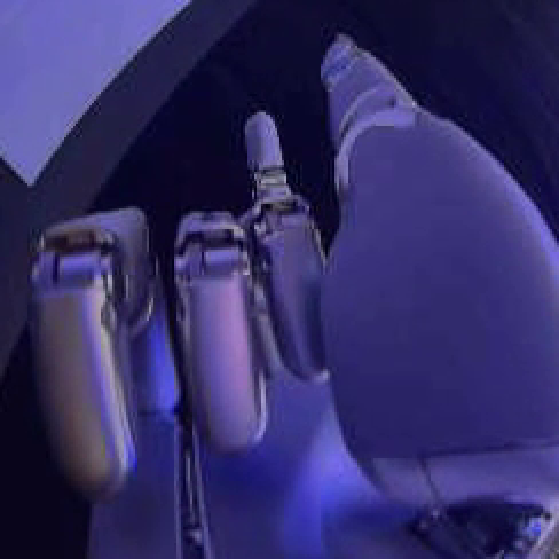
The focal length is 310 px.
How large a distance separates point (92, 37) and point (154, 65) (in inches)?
4.37

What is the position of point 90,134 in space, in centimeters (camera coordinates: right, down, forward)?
(-17.7, -9.3, 24.6)

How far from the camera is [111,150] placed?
0.975 ft

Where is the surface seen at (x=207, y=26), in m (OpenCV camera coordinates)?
(-0.098, -0.233, 0.314)

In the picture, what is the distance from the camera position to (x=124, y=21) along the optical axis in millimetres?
186

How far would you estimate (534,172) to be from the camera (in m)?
1.058

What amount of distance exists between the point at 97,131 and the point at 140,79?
5.9cm

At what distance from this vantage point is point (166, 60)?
285mm

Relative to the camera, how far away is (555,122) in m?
1.174

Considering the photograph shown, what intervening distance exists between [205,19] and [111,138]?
0.150 meters

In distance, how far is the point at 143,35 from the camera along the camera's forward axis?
0.719ft

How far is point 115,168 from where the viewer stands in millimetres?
329

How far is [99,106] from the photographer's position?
233 millimetres

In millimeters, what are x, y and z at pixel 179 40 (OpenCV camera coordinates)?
(-116, -193, 279)

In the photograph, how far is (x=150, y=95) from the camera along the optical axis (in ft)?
0.995
